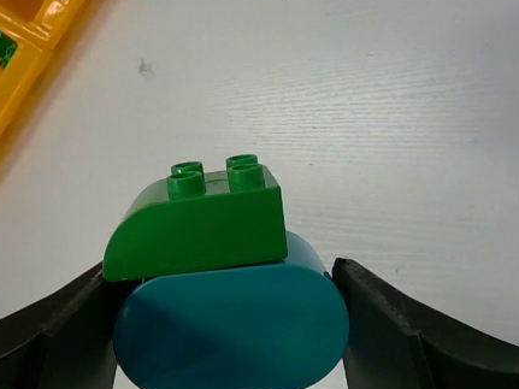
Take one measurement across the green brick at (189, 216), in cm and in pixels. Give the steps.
Real span ≈ 4.1 cm
Edge pixels: (119, 226), (281, 205)
Span in the image = sqrt((281 - 119)^2 + (226 - 205)^2) = 163 px
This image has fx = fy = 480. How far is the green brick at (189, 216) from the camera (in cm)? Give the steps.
Distance = focal length * real span / span in the image = 480 * 4.1 / 163 = 12.1 cm
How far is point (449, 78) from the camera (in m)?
0.282
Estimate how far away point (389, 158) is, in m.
0.299
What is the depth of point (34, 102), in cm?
50.4
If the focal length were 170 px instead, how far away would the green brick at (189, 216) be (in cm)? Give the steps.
Distance = focal length * real span / span in the image = 170 * 4.1 / 163 = 4.3 cm
